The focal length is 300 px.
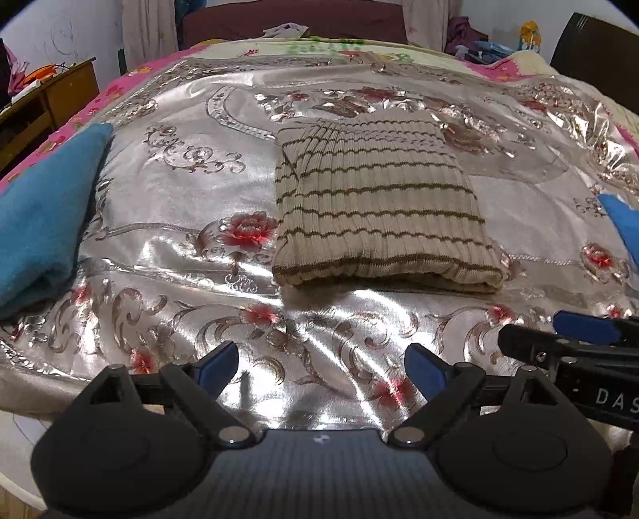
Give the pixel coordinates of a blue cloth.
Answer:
(44, 212)

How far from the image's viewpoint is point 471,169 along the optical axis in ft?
1.101

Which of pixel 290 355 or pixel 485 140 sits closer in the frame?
pixel 290 355

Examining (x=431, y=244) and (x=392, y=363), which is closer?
(x=392, y=363)

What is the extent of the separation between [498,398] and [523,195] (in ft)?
1.133

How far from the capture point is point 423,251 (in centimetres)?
20.0

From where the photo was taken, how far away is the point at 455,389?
78mm

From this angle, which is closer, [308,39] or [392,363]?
[392,363]

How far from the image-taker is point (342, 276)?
0.217 m

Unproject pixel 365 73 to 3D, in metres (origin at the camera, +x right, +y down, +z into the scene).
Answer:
(0.113, -0.512, 0.615)

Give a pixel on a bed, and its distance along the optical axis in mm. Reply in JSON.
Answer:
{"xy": [168, 208], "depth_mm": 264}

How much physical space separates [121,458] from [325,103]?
51.7 centimetres

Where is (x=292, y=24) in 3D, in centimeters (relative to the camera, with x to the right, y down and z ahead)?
(-17.1, -154.6, 132.6)

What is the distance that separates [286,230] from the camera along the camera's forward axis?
20.4 cm

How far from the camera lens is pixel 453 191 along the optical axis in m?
0.232

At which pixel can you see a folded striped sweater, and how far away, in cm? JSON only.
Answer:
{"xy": [376, 208], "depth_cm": 22.9}

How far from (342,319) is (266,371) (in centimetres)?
6.2

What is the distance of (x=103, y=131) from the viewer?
328mm

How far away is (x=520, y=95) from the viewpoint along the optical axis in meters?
0.650

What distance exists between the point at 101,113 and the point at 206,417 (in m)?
0.820
